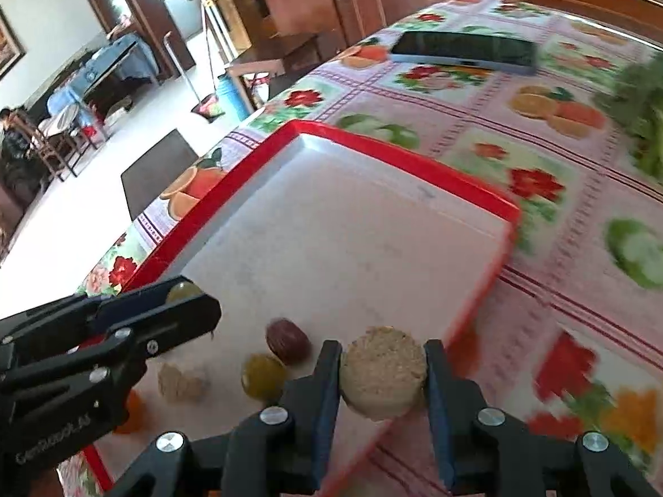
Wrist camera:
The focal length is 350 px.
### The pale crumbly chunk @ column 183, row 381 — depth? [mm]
About 165 millimetres from the camera.

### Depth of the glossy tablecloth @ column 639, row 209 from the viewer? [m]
Maybe 0.194 metres.

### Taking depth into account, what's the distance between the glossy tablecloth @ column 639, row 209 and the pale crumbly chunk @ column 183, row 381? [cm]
Just about 31.2 centimetres.

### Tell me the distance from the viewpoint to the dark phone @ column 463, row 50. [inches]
About 12.6 inches from the camera.

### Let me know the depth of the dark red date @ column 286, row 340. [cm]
Roughly 17.7 centimetres.

